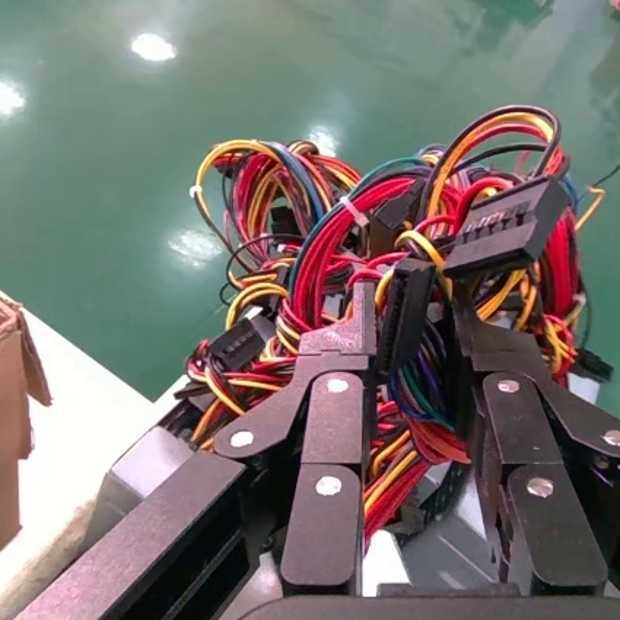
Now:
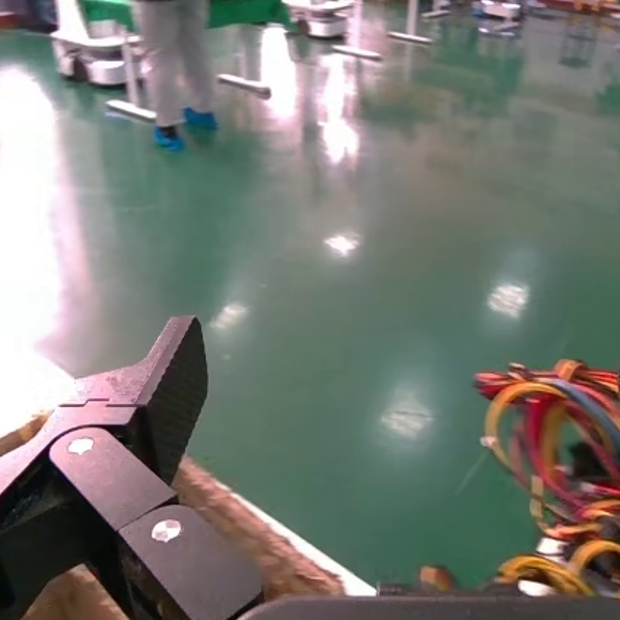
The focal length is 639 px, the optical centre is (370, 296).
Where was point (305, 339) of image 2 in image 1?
[87, 134]
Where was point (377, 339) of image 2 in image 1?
[168, 150]
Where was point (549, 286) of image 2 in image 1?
[354, 134]
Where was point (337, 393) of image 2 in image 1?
[115, 197]
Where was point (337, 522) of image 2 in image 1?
[94, 323]
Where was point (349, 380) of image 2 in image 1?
[130, 186]
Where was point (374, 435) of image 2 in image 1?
[147, 245]
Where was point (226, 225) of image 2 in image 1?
out of view
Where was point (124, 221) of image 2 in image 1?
out of view
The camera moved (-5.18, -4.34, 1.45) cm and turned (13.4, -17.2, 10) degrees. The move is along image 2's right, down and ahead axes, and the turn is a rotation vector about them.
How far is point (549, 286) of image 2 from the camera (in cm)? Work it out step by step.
Same point in image 1: (354, 134)
Lens distortion: small
Corrected for the turn = (354, 134) rotated by (-13.4, 17.2, -10) degrees = (532, 273)
Disparity in x = 532 - 549 = -17 px
Pixels from centre = 532 - 370 = 162 px
Depth = (focal length × move right - pixels from centre × move ahead) / disparity = (639 × (-5.18) - 162 × 1.45) / (-17) = (-3310.02 - 234.9) / (-17) = -3544.92 / (-17) = 208.5 cm
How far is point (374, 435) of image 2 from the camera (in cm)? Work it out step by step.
Same point in image 1: (147, 245)
Lens distortion: small
Corrected for the turn = (147, 245) rotated by (-13.4, 17.2, -10) degrees = (353, 416)
Disparity in x = 353 - 374 = -21 px
Pixels from centre = 353 - 370 = -17 px
Depth = (focal length × move right - pixels from centre × move ahead) / disparity = (639 × (-5.18) - (-17) × 1.45) / (-21) = (-3310.02 - (-24.65)) / (-21) = -3285.37 / (-21) = 156.4 cm
